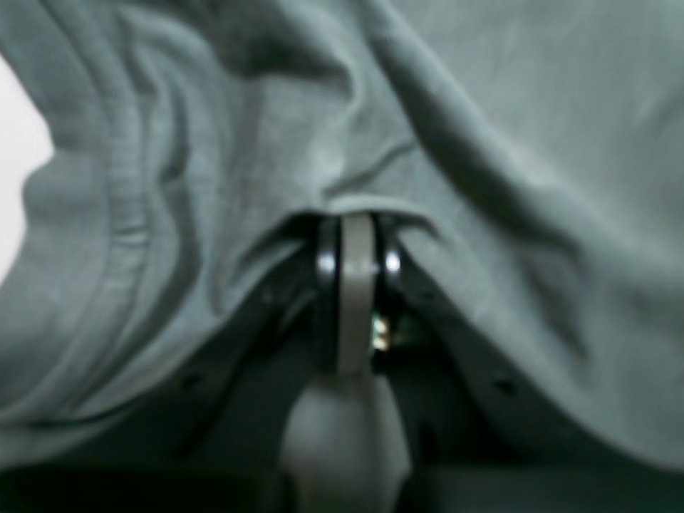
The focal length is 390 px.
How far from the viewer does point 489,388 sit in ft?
0.202

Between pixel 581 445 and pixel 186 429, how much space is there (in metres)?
0.055

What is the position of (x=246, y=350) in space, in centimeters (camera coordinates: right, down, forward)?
(-1.7, 1.7, 6.9)

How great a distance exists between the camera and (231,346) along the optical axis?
0.069 meters

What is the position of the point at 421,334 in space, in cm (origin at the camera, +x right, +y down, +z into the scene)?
(1.6, 1.6, 7.9)

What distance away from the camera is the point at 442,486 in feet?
0.124

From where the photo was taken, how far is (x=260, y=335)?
7.3cm

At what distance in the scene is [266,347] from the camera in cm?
7.5

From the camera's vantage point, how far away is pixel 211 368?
6.4 centimetres

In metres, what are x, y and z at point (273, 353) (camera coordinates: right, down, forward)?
(-0.014, 0.020, 0.079)

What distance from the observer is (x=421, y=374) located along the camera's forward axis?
0.261ft

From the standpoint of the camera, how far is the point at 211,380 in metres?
0.062

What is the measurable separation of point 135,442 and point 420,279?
64mm

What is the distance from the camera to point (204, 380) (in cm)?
6.2
